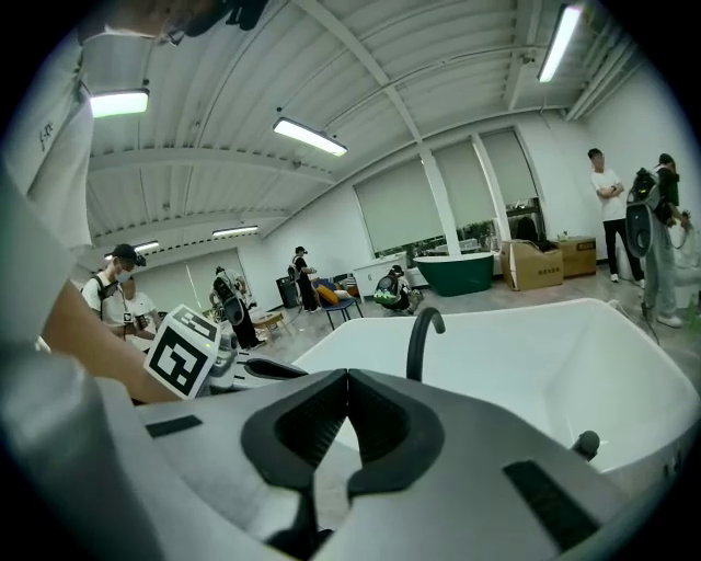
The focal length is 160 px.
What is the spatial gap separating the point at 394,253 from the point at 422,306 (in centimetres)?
139.2

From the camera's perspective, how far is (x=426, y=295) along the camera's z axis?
269.1 centimetres

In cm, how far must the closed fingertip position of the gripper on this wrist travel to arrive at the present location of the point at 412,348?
14.9

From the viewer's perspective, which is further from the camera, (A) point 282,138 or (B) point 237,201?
(B) point 237,201

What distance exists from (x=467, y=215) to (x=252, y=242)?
5.58 metres

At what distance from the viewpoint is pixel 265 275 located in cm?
497.1

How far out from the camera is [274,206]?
11.954 ft

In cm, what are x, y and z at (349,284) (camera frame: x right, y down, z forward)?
(-1.2, -6.1, 362.7)

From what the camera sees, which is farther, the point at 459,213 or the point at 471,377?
the point at 459,213

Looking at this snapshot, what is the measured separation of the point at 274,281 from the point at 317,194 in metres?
3.10

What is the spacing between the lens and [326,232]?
12.761 feet

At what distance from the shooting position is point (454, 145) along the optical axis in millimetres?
2081

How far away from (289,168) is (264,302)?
13.367 feet

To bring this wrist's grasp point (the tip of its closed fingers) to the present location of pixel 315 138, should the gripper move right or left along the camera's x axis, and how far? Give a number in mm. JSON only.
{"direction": "left", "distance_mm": 401}

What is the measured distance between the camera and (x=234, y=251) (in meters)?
4.44

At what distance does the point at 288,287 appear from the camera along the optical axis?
4.82 meters

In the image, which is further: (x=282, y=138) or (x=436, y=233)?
(x=436, y=233)

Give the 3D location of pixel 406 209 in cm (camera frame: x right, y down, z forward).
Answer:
(108.3, -148.7, 292.4)

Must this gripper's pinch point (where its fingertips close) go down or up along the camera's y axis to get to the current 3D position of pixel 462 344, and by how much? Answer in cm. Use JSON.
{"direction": "down", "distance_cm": 23.2}

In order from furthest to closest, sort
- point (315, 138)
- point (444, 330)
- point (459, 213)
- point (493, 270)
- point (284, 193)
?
point (284, 193)
point (459, 213)
point (493, 270)
point (315, 138)
point (444, 330)

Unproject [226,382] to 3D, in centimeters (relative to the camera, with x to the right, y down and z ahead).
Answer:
(-12.9, 9.9, 13.4)

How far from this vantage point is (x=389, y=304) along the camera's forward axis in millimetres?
2120

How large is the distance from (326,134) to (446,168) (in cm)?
207.9

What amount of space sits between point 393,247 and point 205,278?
5.09m

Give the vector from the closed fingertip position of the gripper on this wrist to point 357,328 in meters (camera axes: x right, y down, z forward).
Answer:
(0.053, 0.211, 0.939)

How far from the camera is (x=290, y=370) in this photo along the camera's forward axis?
198 millimetres

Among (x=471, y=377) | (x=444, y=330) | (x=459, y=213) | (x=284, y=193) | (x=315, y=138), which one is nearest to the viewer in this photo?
(x=444, y=330)
